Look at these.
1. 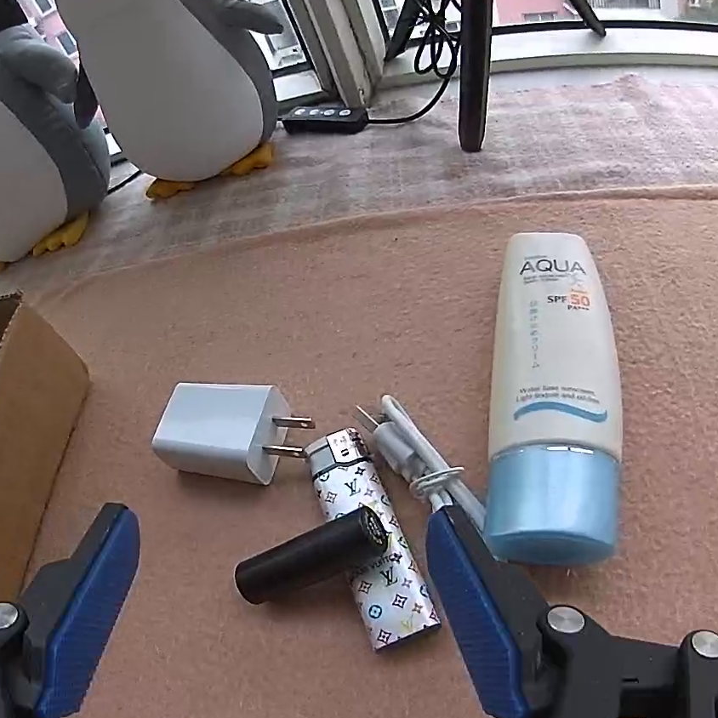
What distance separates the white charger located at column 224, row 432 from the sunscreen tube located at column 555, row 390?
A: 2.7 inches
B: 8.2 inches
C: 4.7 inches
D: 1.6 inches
C: 4.7 inches
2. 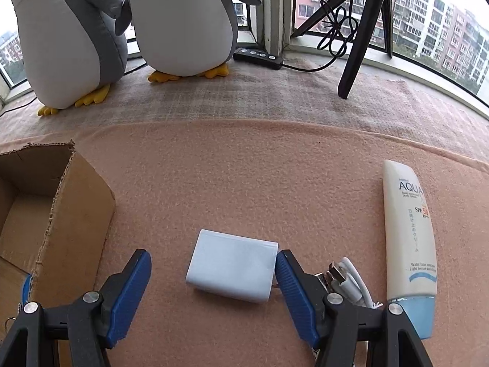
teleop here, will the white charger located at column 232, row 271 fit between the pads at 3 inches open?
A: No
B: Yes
B: Yes
